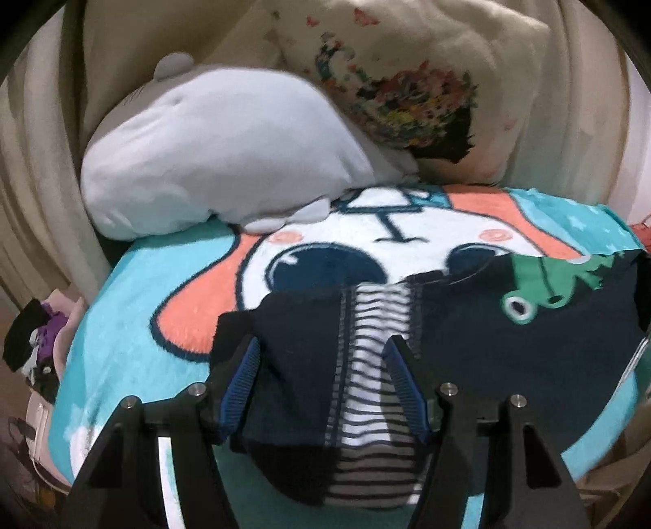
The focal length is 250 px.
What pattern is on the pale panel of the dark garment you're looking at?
It has dark horizontal stripes on a light background.

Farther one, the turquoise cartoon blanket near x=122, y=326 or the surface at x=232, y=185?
Looking at the turquoise cartoon blanket near x=122, y=326 and the surface at x=232, y=185, the one further back is the surface at x=232, y=185.

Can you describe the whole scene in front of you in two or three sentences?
A dark garment with a striped section lies on a turquoise item printed with a cartoon animal face. Behind it are a plump pale grey plush and a cream cushion with a floral print, all on a seat or bed draped in beige fabric. My two black gripper fingers with blue pads reach in from the bottom of the view.

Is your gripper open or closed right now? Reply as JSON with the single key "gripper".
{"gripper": "open"}

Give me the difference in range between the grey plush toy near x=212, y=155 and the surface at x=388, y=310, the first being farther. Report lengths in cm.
Depth-wise, the grey plush toy near x=212, y=155 exceeds the surface at x=388, y=310 by 6.0 centimeters.

